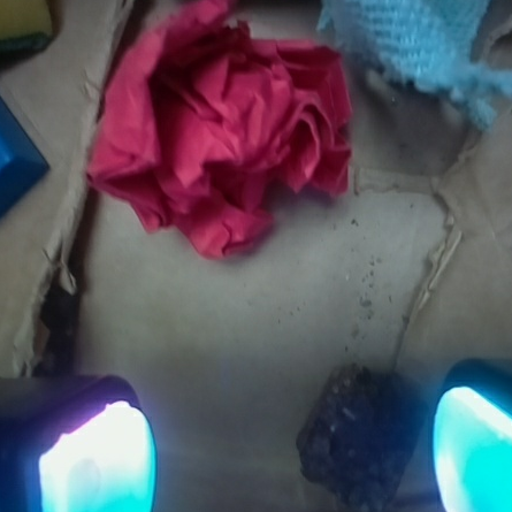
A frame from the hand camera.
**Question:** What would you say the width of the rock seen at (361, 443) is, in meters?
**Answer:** Around 0.029 meters, I'd say.

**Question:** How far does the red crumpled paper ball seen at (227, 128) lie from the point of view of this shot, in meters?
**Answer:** That's 0.069 meters.

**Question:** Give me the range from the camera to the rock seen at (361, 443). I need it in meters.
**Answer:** It's roughly 0.097 meters from the lens.

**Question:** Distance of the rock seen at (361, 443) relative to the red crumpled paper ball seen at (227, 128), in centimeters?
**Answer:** I'd say 8.3 centimeters.

